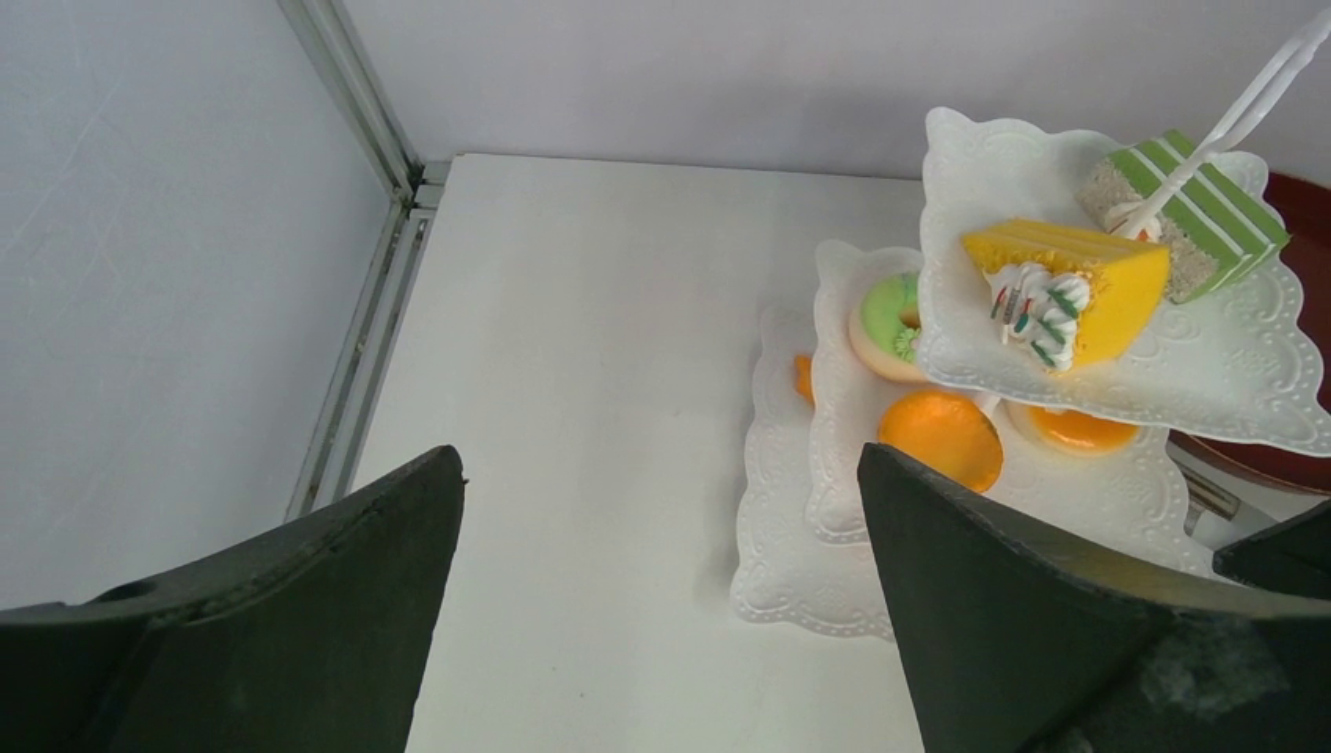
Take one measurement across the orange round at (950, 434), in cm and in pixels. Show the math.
Physical size ≈ 5.9 cm
Edge pixels: (895, 405), (1002, 461)
Size in pixels = √((1002 − 895)² + (461 − 405)²) = 121 px
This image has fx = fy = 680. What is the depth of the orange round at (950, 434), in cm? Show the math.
Distance = focal length × physical size ÷ size in pixels = 680 × 5.9 ÷ 121 = 33.2 cm
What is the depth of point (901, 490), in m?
0.123
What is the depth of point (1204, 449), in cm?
48.3
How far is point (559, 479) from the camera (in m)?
0.506
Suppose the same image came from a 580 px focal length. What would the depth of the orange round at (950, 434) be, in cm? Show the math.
Distance = focal length × physical size ÷ size in pixels = 580 × 5.9 ÷ 121 = 28.3 cm
